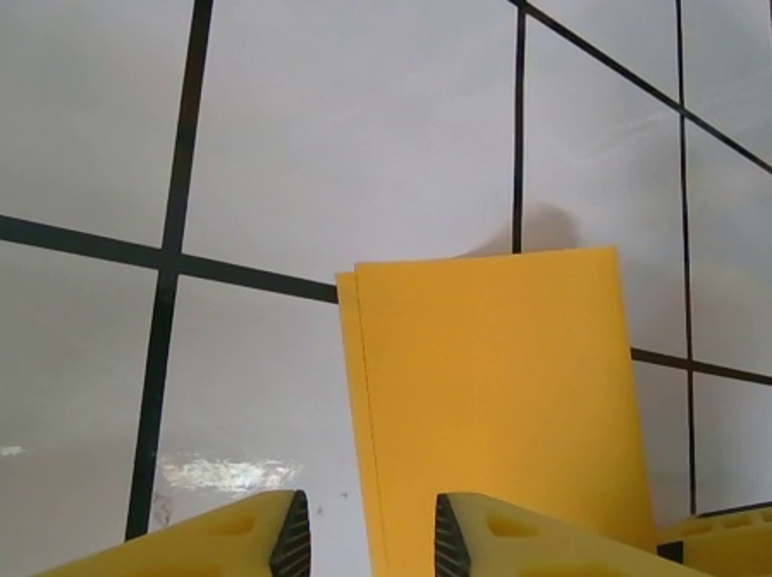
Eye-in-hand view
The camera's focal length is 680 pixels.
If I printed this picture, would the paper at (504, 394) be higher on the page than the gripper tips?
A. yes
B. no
A
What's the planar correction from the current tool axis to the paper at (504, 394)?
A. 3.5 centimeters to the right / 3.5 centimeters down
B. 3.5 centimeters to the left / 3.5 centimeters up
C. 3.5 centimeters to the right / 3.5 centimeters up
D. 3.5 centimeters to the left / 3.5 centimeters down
A
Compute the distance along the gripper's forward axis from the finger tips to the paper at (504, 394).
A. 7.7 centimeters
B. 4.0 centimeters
A
